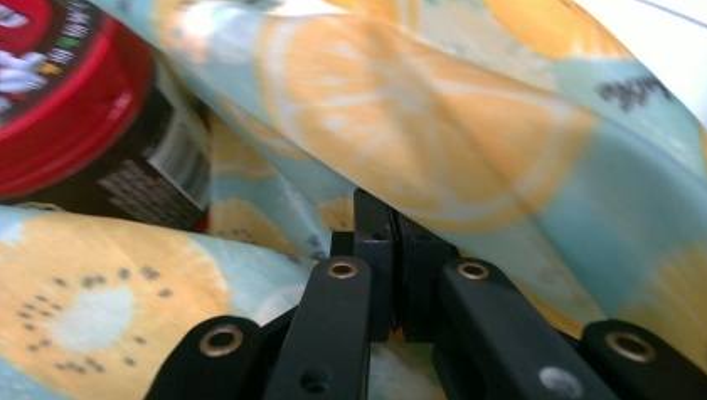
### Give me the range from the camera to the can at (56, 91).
77 mm

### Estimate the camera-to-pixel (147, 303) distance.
76 mm

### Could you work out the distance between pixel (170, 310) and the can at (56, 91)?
52 mm

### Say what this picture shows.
The picture shows a black gripper at a folded, fruit-patterned light blue cloth, with a red and brown container beside it.

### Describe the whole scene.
A black gripper reaches in from the bottom of the view toward a rumpled light blue fabric printed with yellow and orange fruit slices. At the upper left, a red and dark brown container with a barcode is partly in view among the folds.

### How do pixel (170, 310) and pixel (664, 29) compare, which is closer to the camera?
pixel (170, 310)

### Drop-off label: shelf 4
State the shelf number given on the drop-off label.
The drop-off label gives shelf 4.

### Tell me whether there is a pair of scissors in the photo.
No, there is no pair of scissors in view.

